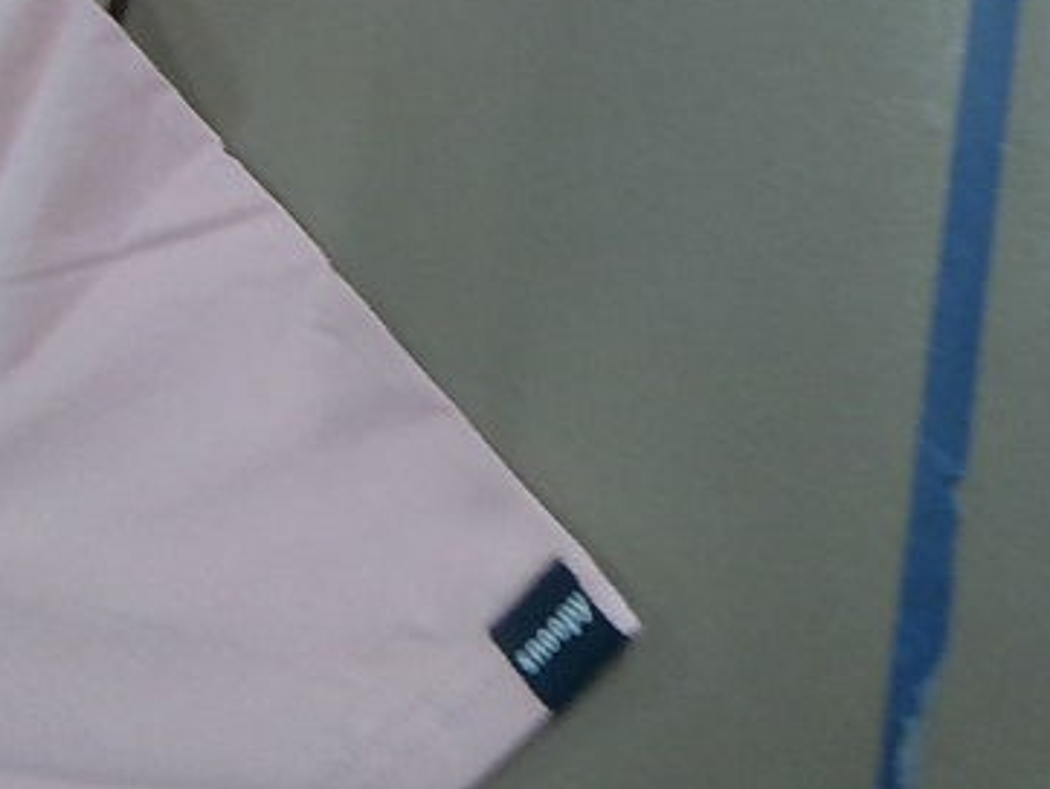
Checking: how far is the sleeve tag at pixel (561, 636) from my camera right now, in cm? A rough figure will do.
26 centimetres, roughly.

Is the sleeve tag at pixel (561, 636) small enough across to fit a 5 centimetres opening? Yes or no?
yes

